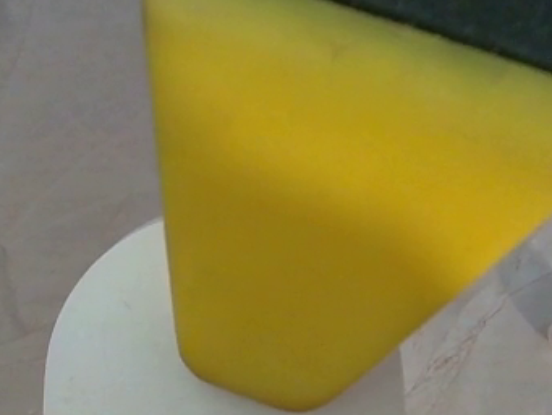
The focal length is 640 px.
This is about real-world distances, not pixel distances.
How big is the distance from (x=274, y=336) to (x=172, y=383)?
0.059 feet

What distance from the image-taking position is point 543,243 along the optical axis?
0.270 m

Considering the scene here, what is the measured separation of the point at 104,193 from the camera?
0.853 ft

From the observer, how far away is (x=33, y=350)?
222 mm

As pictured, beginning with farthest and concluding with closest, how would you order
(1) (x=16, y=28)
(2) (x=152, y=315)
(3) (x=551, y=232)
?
(1) (x=16, y=28), (3) (x=551, y=232), (2) (x=152, y=315)

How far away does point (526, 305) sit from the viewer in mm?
255

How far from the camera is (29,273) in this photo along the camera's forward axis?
238 millimetres

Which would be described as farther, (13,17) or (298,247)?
(13,17)

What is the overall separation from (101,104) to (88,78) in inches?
0.65

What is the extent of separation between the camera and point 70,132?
10.80 inches

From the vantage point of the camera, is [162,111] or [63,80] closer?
[162,111]

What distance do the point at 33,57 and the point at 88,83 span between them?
0.100 feet

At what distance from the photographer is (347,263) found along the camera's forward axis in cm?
4.7

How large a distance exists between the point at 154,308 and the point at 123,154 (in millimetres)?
213

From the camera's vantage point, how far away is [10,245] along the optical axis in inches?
9.57

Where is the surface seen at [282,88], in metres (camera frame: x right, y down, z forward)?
(0.000, -0.007, 0.040)

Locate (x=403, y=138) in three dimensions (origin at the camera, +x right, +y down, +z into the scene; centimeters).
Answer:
(0.8, -0.4, 4.0)

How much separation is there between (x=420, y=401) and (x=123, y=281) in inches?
7.31

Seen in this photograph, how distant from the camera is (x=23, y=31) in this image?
30.1 cm

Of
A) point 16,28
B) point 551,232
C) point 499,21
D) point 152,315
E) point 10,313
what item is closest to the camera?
point 499,21

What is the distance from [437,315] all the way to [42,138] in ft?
0.588

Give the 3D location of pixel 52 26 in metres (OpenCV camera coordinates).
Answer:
(-0.107, -0.086, 0.305)
